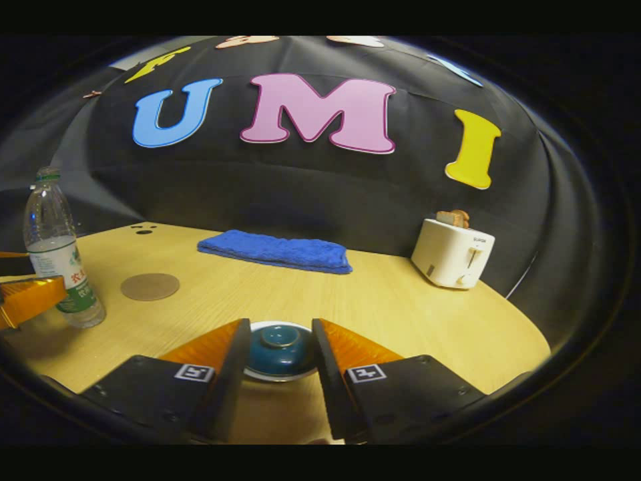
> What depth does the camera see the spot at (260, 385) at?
12.2 centimeters
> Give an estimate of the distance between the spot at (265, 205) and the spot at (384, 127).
40.8 centimeters
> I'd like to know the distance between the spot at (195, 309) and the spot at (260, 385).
14.8 centimeters
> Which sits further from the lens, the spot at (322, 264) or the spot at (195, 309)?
The spot at (322, 264)
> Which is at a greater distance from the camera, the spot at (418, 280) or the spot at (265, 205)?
The spot at (265, 205)
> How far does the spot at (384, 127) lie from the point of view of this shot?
40.5 centimeters
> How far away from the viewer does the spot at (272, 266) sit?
39.7 centimeters
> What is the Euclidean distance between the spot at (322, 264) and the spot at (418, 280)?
25.2 centimeters
